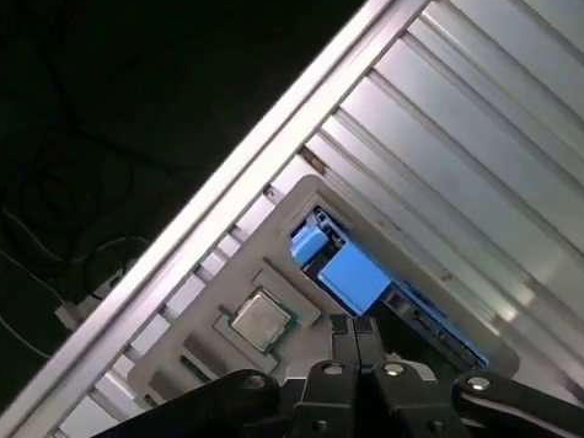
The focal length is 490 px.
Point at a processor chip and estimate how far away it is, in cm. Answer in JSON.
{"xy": [261, 320], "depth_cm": 34.7}
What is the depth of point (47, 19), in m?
1.20
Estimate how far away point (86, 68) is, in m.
1.20
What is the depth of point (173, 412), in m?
0.10
